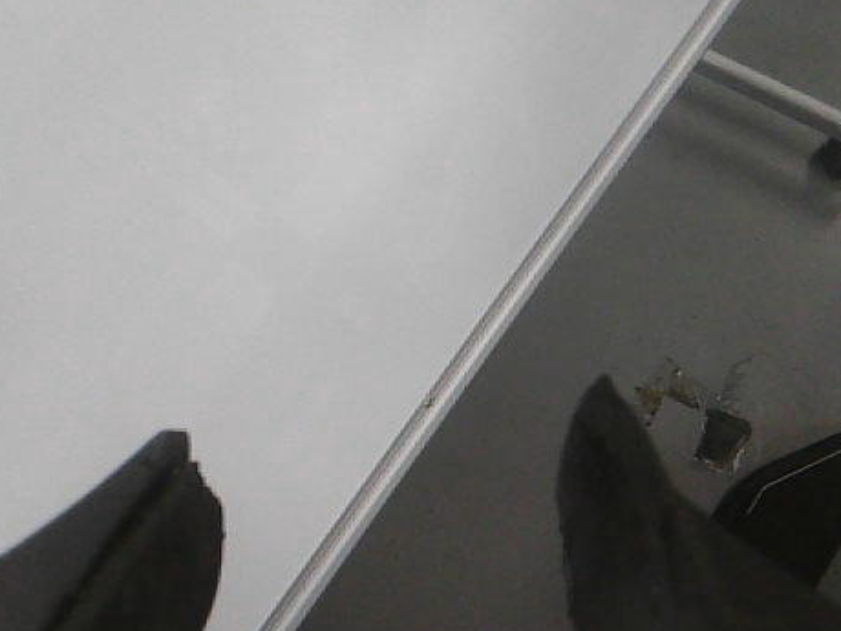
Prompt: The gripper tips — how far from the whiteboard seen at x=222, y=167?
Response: 9.1 inches

